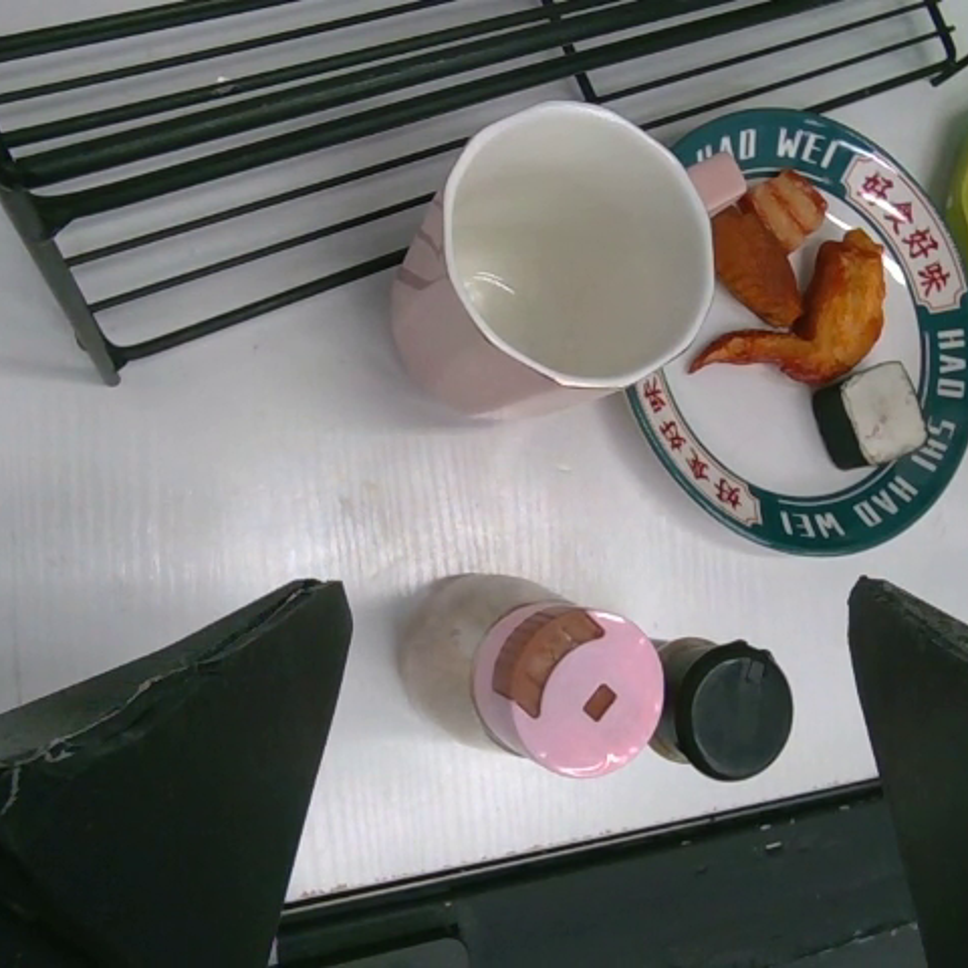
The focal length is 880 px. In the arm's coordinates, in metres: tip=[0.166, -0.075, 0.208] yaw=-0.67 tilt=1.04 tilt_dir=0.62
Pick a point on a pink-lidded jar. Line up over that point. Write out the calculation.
Pink-lidded jar: at (529, 666)
Spot straight below the gripper: (379, 587)
Error right in the picture ≈ 0.022 m
Error up in the picture ≈ -0.020 m
Picture right, in the arm's axes = (cos(yaw), sin(yaw)) = (cos(-0.67), sin(-0.67)) = (0.784, -0.621)
Picture up, in the arm's axes = (-sin(yaw), cos(yaw)) = (0.621, 0.784)
Move = error right · picture right + error up · picture up = 0.022 · (0.784, -0.621) + (-0.020) · (0.621, 0.784) = (0.005, -0.029) m
New position = tip + move = (0.166, -0.075) + (0.005, -0.029) = (0.171, -0.104) m
Distance to move = √(0.005² + (-0.029)²) = 0.029 m
Lined up to begin with (within 0.02 m)? 0.029 ≥ 0.02, so no
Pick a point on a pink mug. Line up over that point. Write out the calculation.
Pink mug: at (511, 301)
Spot straight below the gripper: (379, 587)
Error right in the picture ≈ 0.044 m
Error up in the picture ≈ 0.110 m
Picture right, in the arm's axes = (cos(yaw), sin(yaw)) = (cos(-0.67), sin(-0.67)) = (0.784, -0.621)
Picture up, in the arm's axes = (-sin(yaw), cos(yaw)) = (0.621, 0.784)
Move = error right · picture right + error up · picture up = 0.044 · (0.784, -0.621) + 0.110 · (0.621, 0.784) = (0.103, 0.059) m
New position = tip + move = (0.166, -0.075) + (0.103, 0.059) = (0.269, -0.016) m
Distance to move = √(0.103² + 0.059²) = 0.119 m
Lined up to begin with (within 0.02 m)? 0.119 ≥ 0.02, so no
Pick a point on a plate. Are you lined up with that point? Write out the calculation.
Plate: at (724, 418)
Spot straight below the gripper: (379, 587)
Error right in the picture ≈ 0.144 m
Error up in the picture ≈ 0.074 m
Picture right, in the arm's axes = (cos(yaw), sin(yaw)) = (cos(-0.67), sin(-0.67)) = (0.784, -0.621)
Picture up, in the arm's axes = (-sin(yaw), cos(yaw)) = (0.621, 0.784)
Move = error right · picture right + error up · picture up = 0.144 · (0.784, -0.621) + 0.074 · (0.621, 0.784) = (0.159, -0.031) m
New position = tip + move = (0.166, -0.075) + (0.159, -0.031) = (0.325, -0.106) m
Distance to move = √(0.159² + (-0.031)²) = 0.162 m
Lined up (within 0.02 m)? 0.162 ≥ 0.02, so no
